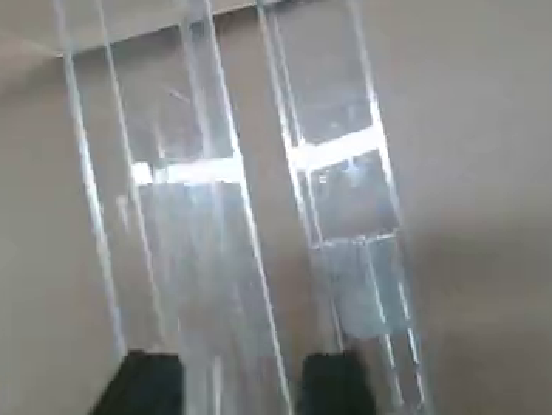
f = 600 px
the surface at (455,243) observed depth:
0.279 meters.
the surface at (248,251) distance from lens:
0.298 meters.
depth of the surface at (498,48):
0.274 meters.
depth reading for the surface at (31,37):
0.320 meters.
depth to the surface at (0,312):
0.325 meters.
range to the surface at (308,219):
0.292 meters.
camera depth of the surface at (466,377):
0.279 meters.
3D dist the surface at (248,251) to the surface at (455,243):
0.099 meters.
